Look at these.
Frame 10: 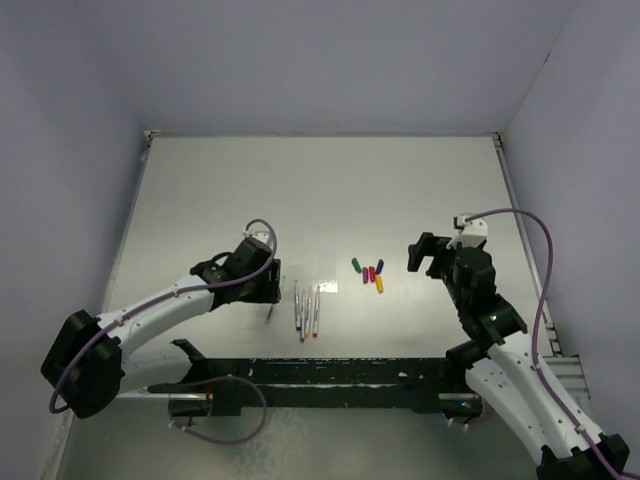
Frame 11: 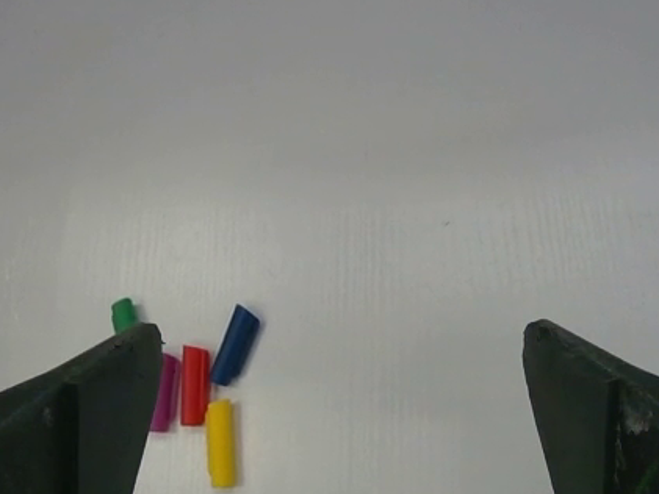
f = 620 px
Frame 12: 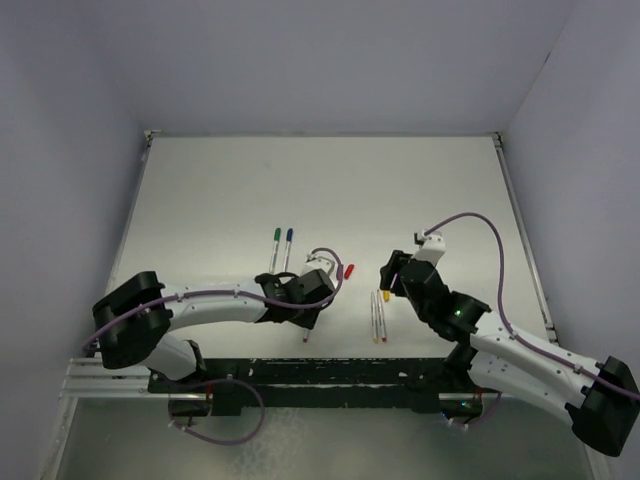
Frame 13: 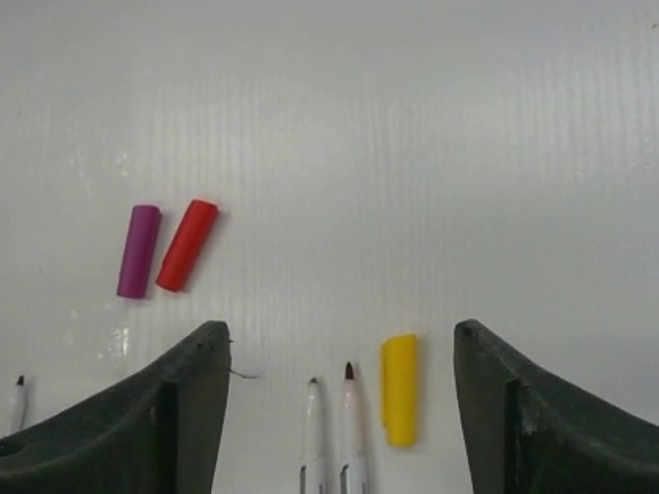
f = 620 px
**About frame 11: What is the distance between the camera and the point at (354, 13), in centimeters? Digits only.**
37.3

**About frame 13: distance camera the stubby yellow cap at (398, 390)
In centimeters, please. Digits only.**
22.8

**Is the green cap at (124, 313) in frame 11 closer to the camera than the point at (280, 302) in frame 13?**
no

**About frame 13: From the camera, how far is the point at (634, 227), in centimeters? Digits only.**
21.8

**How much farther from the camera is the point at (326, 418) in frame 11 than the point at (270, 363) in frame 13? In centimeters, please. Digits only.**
4.7

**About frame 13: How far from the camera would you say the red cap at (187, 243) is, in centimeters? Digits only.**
26.3

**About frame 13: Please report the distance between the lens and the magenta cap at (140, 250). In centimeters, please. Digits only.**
27.1

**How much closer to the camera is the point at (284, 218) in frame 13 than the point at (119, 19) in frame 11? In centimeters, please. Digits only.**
15.6

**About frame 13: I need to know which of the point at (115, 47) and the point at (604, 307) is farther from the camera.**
point at (115, 47)

